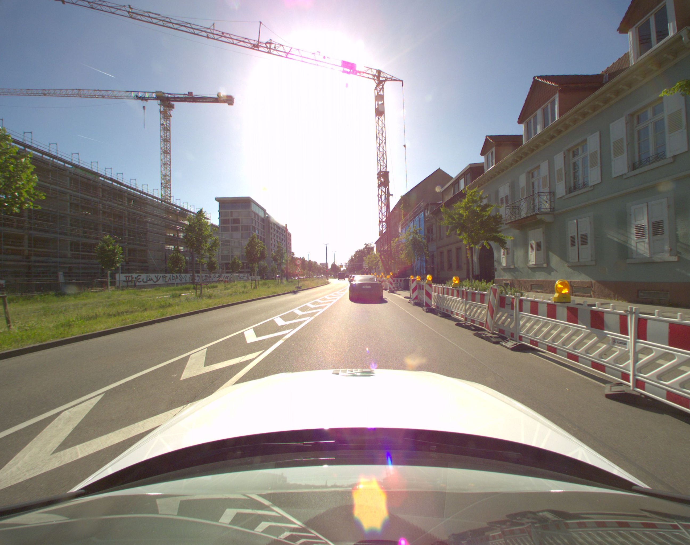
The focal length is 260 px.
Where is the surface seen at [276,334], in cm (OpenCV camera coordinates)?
(-189, 160, 663)

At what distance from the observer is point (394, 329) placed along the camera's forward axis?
6863mm

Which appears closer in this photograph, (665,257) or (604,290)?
(665,257)

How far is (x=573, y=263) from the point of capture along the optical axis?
12.5 metres

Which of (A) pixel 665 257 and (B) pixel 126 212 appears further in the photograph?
(B) pixel 126 212

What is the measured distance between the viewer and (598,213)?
11.2 metres

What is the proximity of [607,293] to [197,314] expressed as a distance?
16.9 metres

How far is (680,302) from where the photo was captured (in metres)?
8.52

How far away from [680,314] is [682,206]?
3658 millimetres

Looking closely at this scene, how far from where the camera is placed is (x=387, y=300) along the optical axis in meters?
15.0

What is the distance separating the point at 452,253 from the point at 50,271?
56.6 metres

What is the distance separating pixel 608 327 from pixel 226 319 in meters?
9.51

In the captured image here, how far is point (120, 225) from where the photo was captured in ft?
163

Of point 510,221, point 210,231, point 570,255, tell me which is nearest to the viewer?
point 570,255

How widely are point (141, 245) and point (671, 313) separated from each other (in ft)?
248

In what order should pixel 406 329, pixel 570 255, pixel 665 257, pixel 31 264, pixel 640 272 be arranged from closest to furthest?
pixel 406 329, pixel 665 257, pixel 640 272, pixel 570 255, pixel 31 264

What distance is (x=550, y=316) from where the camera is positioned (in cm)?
450

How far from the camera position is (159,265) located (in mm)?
61672

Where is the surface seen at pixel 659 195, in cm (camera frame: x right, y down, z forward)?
(1083, -260, 903)

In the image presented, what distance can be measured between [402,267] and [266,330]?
26.7 metres

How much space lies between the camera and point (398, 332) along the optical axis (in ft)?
21.8

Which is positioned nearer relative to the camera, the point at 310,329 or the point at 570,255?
the point at 310,329

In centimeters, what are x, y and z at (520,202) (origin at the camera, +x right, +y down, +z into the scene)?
(1069, -420, 1614)
